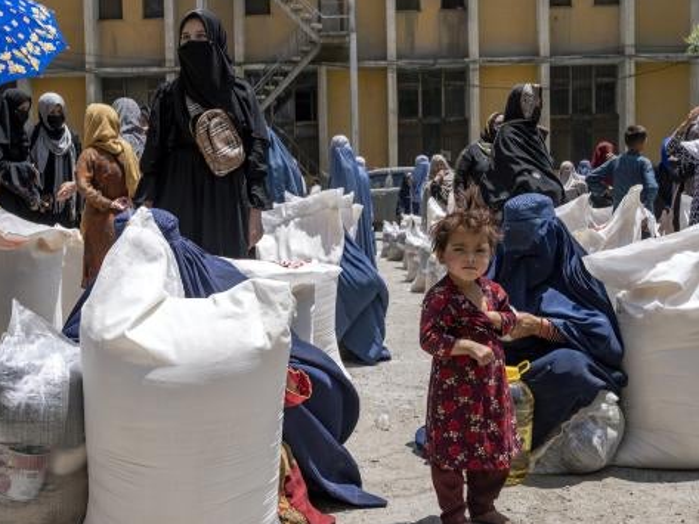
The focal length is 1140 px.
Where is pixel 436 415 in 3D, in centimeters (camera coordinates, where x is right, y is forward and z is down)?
(28, 366, 49)

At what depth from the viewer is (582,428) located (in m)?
4.31

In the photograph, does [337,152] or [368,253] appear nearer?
[368,253]

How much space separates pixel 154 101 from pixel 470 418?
2.46 meters

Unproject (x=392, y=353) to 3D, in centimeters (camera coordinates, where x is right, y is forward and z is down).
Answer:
(28, 737, 59)

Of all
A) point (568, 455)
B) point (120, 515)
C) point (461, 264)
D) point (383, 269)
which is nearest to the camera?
point (120, 515)

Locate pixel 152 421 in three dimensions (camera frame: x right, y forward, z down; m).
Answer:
(-0.49, 2.83, 0.40)

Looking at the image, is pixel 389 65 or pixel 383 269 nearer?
pixel 383 269

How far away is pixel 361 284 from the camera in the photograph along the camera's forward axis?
6891 millimetres

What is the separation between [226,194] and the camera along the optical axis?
521cm

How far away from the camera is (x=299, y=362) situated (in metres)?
3.74

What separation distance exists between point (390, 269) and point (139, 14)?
16.2 metres

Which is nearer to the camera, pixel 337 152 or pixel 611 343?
pixel 611 343

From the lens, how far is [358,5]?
28.0 meters

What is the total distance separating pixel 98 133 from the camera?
20.1 feet

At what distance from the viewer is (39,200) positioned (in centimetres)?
727

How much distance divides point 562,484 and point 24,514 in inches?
82.3

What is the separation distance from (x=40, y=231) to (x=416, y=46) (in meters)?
23.1

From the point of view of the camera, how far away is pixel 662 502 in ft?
13.2

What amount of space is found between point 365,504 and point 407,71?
82.1 feet

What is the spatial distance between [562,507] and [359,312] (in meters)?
3.04

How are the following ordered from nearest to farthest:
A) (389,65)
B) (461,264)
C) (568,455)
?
(461,264)
(568,455)
(389,65)

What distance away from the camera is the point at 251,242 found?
5.31 m
